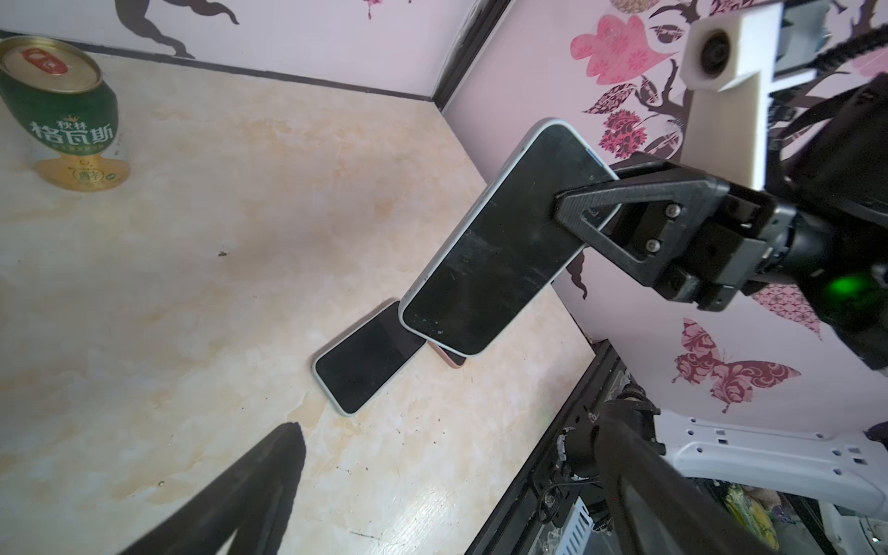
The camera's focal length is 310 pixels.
The vertical component of the phone case near (550, 122)'s offset from the gripper axis, in the wrist image, is 7.7 cm up.
Laterally, the phone case near (550, 122) lies away from the gripper tips by 5.4 cm right.
Measured along the approach axis, the fingertips are short of the phone case near (550, 122) by 10.9 cm.
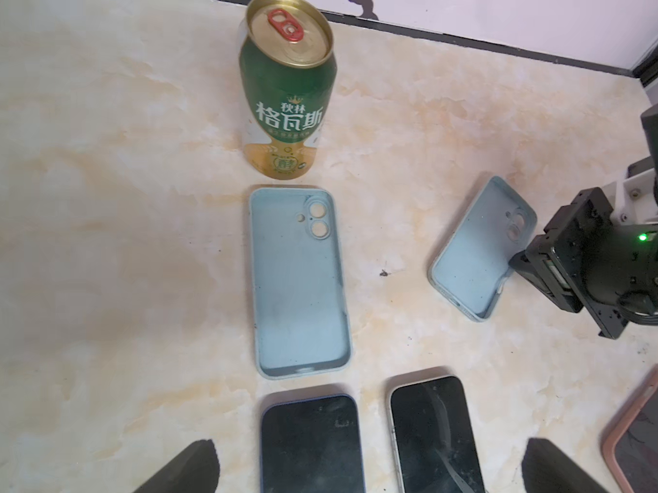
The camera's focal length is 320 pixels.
Laterally, the phone case near (297, 286) lies away from the gripper tips by 5.6 cm left.
Measured along the approach axis, the fingertips are short of the phone case near (297, 286) by 17.6 cm.
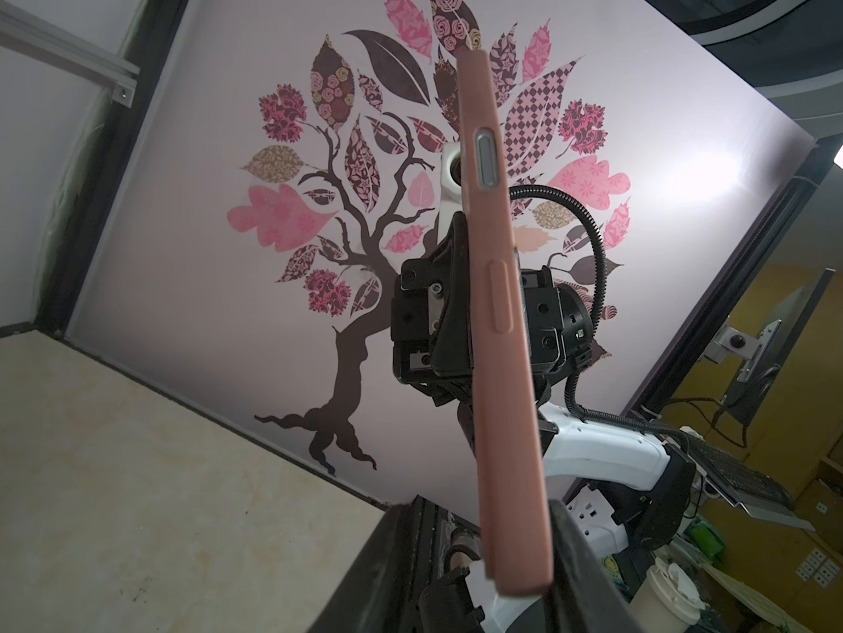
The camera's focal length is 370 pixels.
Laterally, the pink phone case near (509, 413) lies away from the gripper tips by 0.8 cm right.
